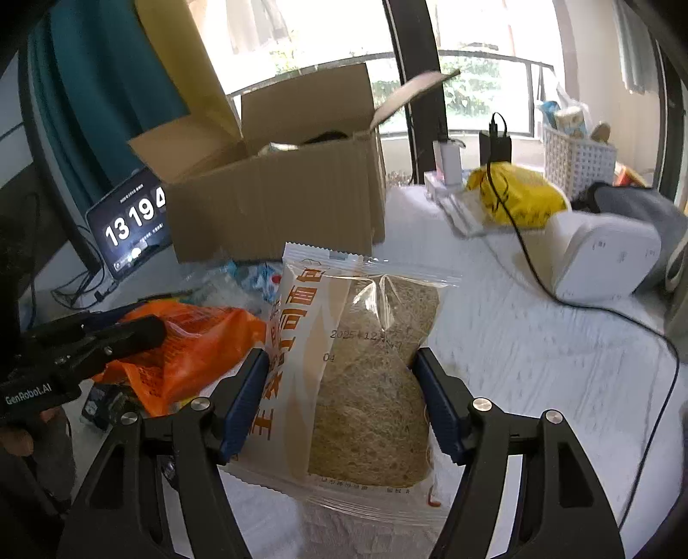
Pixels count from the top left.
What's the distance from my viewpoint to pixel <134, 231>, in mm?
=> Around 408 mm.
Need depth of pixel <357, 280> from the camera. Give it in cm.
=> Around 12.4 cm.
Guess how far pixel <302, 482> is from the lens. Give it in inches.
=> Around 2.9 in.
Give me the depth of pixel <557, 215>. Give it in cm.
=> Around 17.9 cm.
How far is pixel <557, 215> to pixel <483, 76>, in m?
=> Around 1.917 m.
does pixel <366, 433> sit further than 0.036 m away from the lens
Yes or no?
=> Yes.
